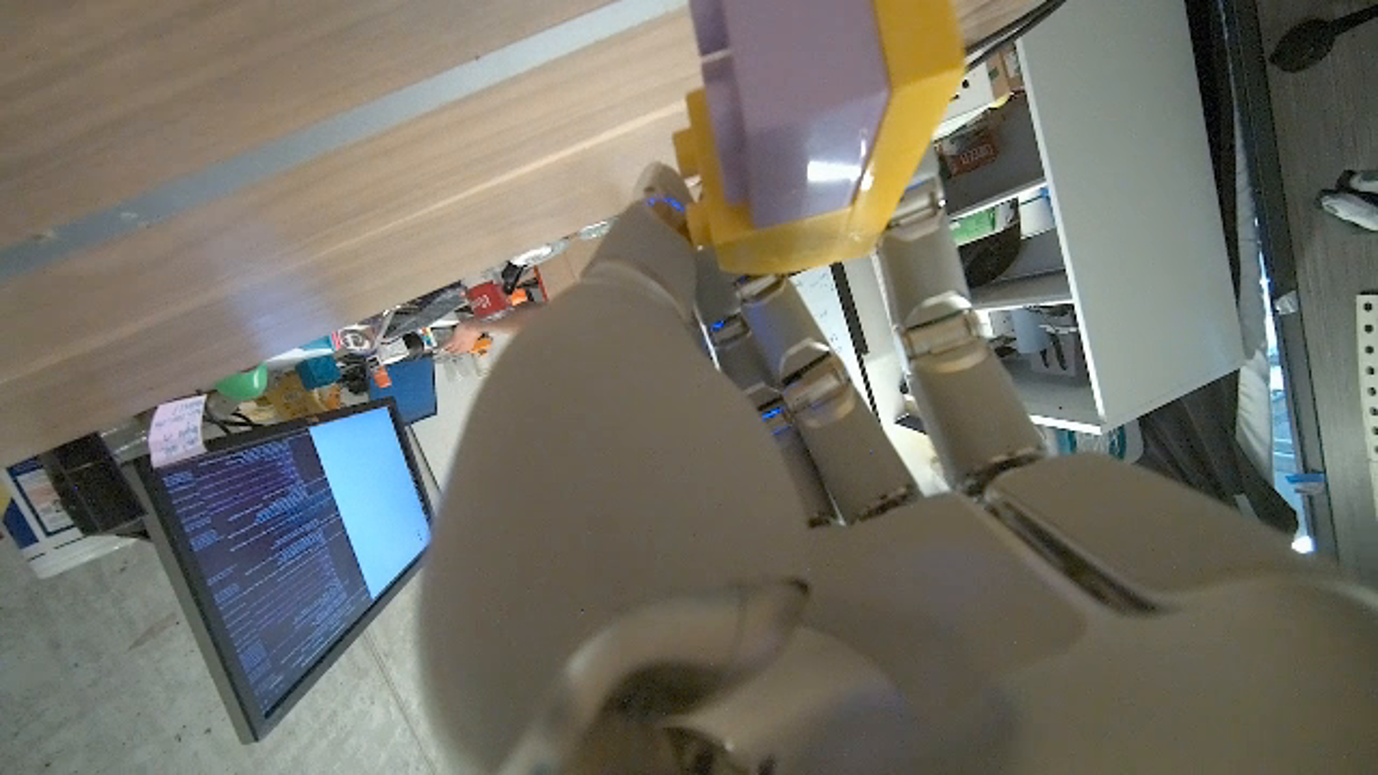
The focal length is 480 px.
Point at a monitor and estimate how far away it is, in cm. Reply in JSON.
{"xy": [291, 547], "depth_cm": 77.4}
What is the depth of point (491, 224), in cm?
34.1
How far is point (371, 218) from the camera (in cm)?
26.1
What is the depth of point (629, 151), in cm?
31.7
